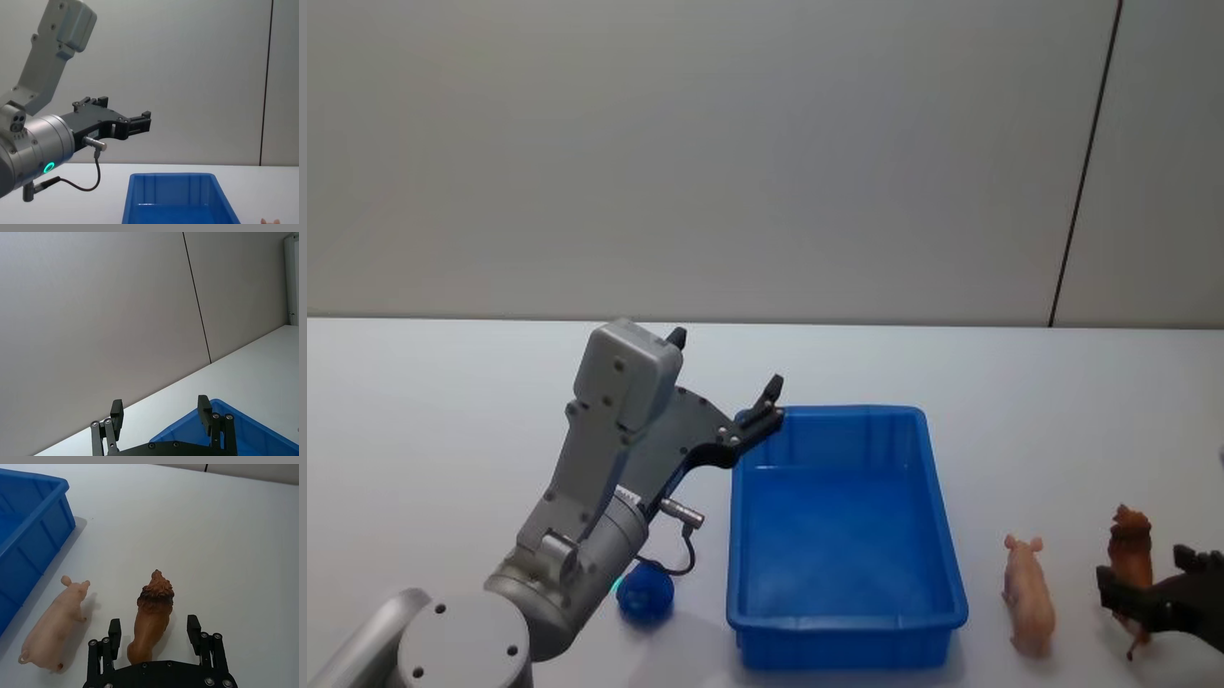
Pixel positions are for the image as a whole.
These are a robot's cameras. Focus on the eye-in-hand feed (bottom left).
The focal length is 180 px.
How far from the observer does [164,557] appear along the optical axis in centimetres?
27.0

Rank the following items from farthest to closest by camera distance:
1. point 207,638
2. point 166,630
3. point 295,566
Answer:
point 295,566
point 166,630
point 207,638

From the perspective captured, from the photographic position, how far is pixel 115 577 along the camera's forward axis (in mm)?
249

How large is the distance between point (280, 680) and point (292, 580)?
0.135m

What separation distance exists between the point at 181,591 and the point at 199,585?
0.99 inches

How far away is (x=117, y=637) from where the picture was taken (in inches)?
5.90

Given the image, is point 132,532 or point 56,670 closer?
point 56,670

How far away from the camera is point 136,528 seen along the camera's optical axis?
1.000 ft

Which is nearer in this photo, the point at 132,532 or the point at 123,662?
the point at 123,662

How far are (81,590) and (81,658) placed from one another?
0.232ft

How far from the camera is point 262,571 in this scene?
255 millimetres

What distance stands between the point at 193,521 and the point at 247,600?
15.8cm

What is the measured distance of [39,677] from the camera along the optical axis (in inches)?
7.02

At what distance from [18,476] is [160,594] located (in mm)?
269

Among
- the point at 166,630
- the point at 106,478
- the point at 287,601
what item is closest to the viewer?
the point at 166,630

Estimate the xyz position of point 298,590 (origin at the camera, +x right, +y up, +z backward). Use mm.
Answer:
(196, -18, -238)

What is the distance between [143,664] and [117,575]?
0.154m

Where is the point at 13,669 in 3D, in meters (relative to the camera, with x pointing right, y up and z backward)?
(-0.135, -0.093, -0.182)

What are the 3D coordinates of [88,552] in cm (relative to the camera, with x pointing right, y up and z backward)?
(-9.0, 3.5, -27.3)

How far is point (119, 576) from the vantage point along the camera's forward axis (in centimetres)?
24.9

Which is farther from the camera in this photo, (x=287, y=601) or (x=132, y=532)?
(x=132, y=532)

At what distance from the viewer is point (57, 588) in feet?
0.775

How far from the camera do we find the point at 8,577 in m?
0.191
